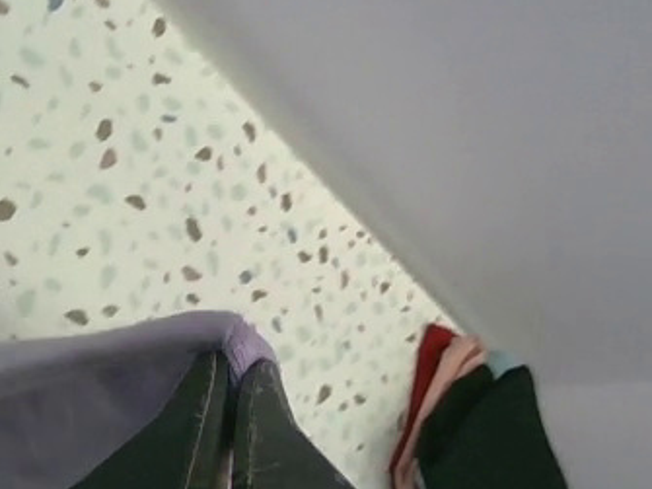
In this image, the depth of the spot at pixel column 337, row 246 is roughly 31 in.
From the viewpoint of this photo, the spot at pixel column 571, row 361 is 42 in away.
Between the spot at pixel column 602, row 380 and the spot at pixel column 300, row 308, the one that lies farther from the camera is the spot at pixel column 602, row 380.
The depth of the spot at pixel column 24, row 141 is 20 in.
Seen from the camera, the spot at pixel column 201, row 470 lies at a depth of 4 in.
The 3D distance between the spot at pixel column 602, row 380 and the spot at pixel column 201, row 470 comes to 43 in.
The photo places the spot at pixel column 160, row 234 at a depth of 24 in.
